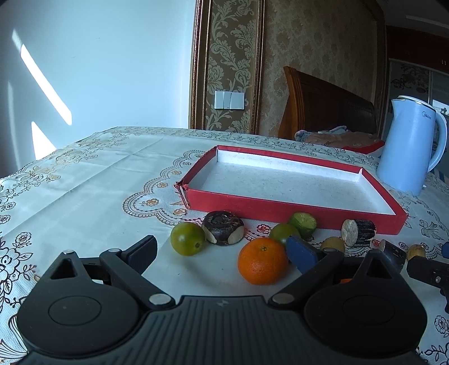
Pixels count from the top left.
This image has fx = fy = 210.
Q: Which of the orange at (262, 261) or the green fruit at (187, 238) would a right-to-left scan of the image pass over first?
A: The orange
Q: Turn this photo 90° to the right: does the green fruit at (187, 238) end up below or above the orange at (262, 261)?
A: Above
